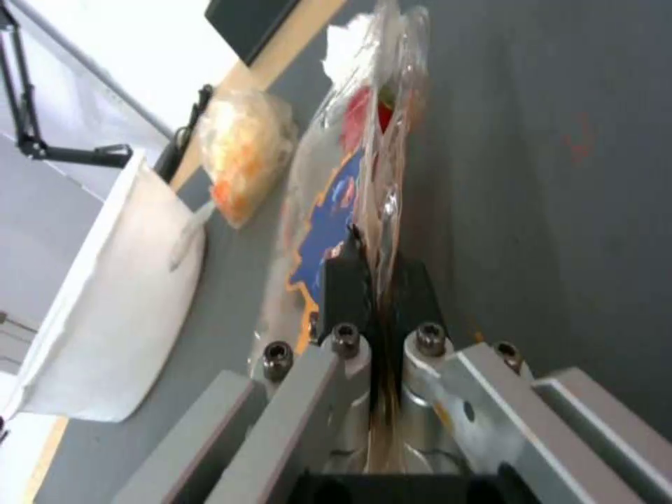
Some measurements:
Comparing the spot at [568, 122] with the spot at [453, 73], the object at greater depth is the spot at [453, 73].
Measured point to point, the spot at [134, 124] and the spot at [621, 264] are 103.7 cm apart.
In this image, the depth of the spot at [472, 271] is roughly 14.5 cm.
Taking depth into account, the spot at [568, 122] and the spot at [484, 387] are 11.1 cm apart.
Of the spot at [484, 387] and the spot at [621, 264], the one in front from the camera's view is the spot at [484, 387].
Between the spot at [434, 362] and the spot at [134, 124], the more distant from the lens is the spot at [134, 124].
